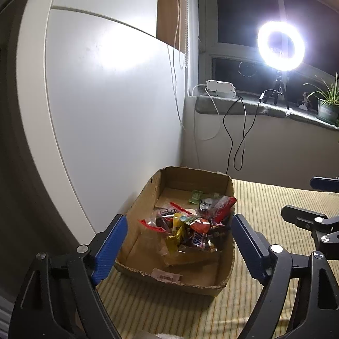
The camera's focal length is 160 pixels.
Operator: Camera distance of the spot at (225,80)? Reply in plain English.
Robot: The camera is 124.0 centimetres from the spot at (225,80).
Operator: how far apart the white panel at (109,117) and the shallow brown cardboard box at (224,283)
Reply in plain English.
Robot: About 28.8 centimetres.
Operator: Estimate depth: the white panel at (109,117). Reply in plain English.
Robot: It's 24.1 centimetres away.
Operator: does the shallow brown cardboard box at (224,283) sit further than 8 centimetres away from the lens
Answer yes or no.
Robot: yes
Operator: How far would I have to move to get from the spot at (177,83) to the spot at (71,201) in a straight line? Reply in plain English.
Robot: It's about 53.1 centimetres.
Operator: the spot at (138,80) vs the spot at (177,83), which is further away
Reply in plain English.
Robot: The spot at (177,83) is more distant.
